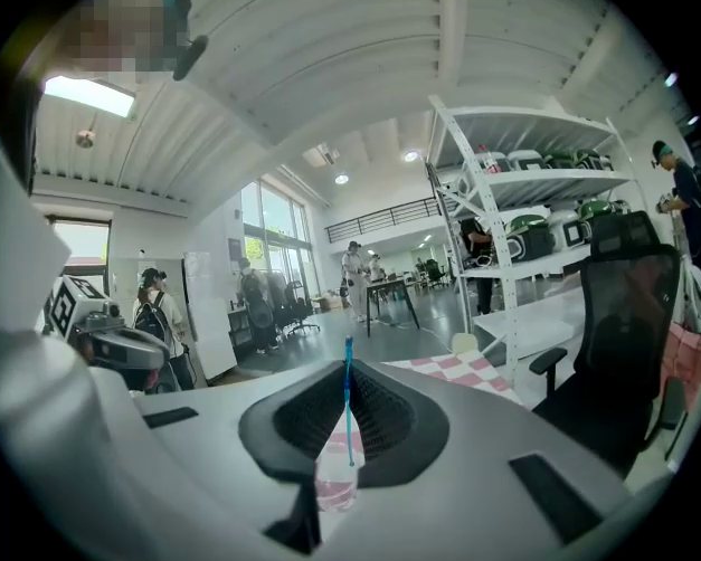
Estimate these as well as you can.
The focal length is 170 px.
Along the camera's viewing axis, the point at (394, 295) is 506cm out.
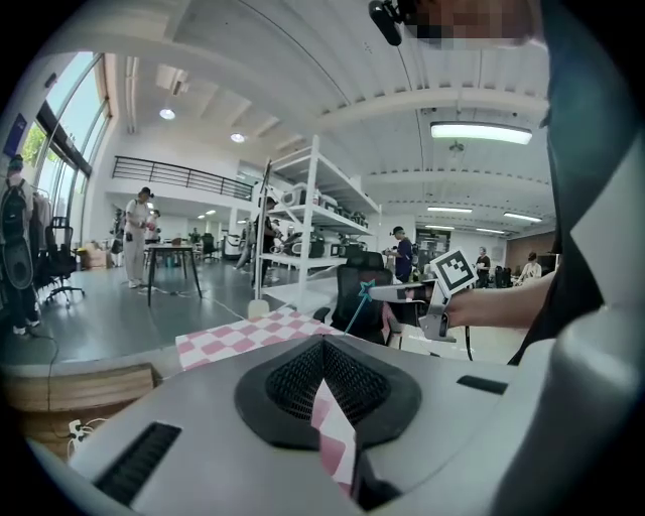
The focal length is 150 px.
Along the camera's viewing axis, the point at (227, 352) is 44cm out.
